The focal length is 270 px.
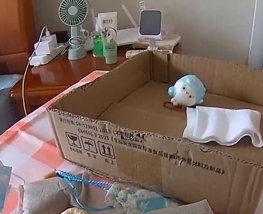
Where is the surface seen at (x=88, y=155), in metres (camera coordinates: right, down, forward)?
(-0.050, 0.054, 0.310)

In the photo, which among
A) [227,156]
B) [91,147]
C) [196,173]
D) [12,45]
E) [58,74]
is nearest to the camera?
[227,156]

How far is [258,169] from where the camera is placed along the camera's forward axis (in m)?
0.197

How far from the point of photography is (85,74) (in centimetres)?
75.0

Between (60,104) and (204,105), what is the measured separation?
0.220 metres

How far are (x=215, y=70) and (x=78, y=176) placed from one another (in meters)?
0.274

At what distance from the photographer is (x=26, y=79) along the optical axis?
774mm

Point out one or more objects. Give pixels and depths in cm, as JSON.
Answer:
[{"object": "grey pouch", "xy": [43, 198], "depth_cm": 26.7}]

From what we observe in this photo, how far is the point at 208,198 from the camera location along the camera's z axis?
241mm

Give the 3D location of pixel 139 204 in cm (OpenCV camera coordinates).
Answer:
(0.6, 9.1, 24.6)

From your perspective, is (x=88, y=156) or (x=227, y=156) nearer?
(x=227, y=156)

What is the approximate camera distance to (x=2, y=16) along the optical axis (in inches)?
32.59

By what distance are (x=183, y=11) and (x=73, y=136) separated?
0.797m

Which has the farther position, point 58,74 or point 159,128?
point 58,74

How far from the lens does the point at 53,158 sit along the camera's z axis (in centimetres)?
35.7

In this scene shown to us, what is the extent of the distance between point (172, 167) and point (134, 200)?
4.8cm

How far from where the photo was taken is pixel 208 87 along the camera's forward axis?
45.4 centimetres

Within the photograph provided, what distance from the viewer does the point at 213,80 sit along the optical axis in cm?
44.3
